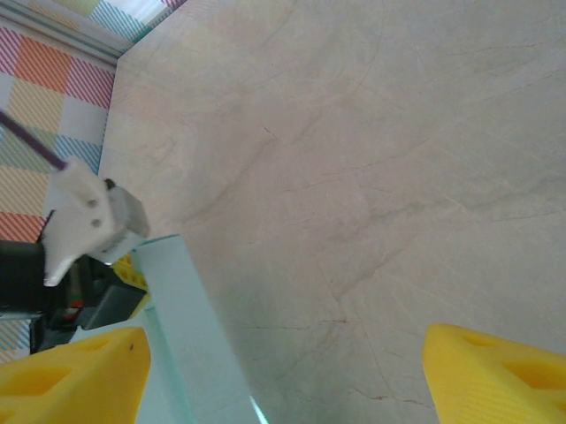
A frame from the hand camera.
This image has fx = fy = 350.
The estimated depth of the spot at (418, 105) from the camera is 24.3 cm.
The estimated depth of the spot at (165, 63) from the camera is 56.3 cm.
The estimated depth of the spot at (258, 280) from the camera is 33.0 cm.
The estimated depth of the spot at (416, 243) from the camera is 22.9 cm.
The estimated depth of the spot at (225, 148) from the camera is 40.3 cm.
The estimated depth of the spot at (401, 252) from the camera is 23.5 cm.
